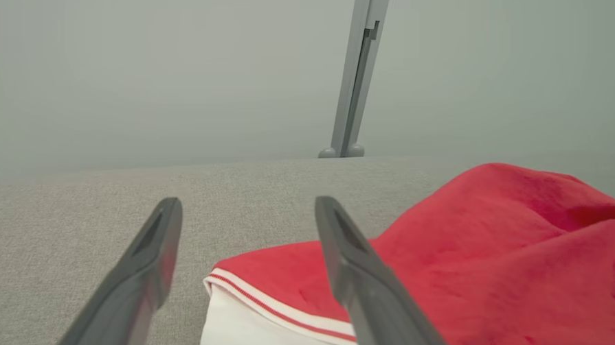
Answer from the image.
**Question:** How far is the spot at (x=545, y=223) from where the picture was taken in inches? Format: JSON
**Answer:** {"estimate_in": 10.4}

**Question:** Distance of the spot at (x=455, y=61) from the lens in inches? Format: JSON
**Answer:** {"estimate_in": 30.2}

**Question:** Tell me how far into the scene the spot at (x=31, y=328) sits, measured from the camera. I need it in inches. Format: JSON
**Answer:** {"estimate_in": 7.4}

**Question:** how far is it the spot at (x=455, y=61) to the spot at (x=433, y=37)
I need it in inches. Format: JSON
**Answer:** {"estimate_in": 3.2}

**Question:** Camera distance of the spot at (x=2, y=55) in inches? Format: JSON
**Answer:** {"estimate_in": 19.6}

